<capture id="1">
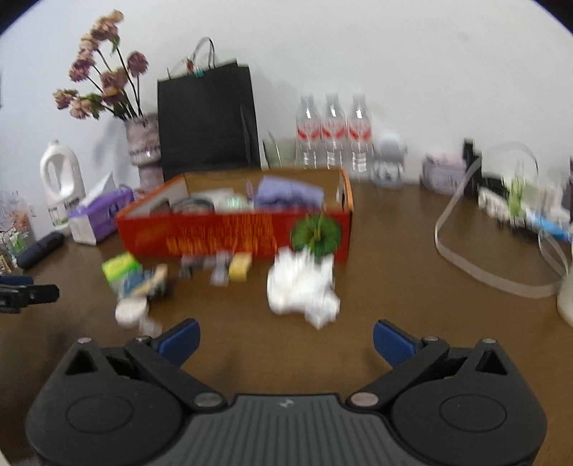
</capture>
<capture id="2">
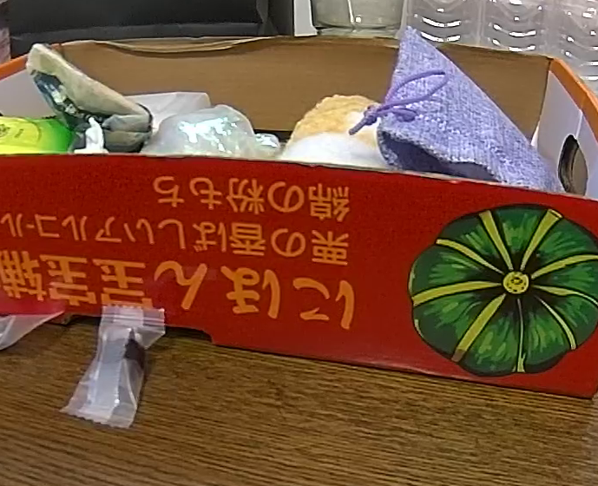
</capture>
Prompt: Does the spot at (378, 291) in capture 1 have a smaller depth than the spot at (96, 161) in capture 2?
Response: No.

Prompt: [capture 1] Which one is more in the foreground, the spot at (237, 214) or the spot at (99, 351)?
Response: The spot at (99, 351).

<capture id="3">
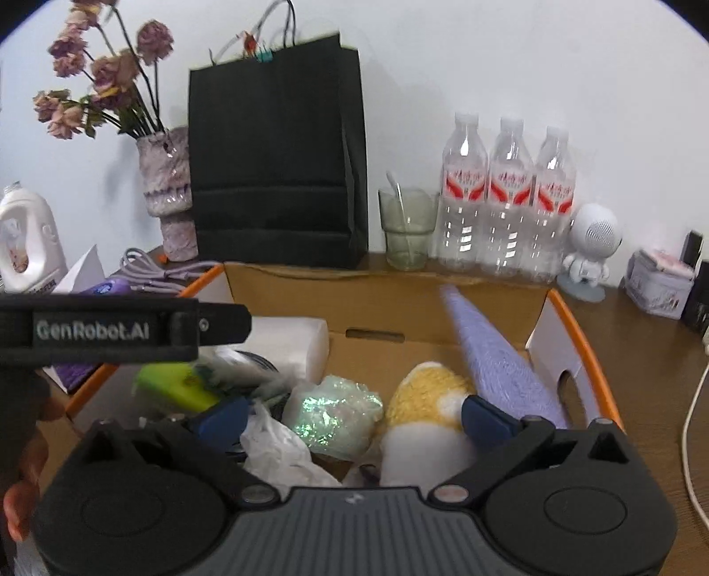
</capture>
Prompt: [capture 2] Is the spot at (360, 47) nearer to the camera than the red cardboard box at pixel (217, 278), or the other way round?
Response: The red cardboard box at pixel (217, 278).

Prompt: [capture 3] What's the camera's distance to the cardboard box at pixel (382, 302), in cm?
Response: 30.6 centimetres.

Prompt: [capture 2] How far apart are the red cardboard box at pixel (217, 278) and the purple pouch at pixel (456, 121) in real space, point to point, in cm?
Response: 9.9 centimetres.

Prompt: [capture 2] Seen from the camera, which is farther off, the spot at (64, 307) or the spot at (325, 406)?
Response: The spot at (64, 307).

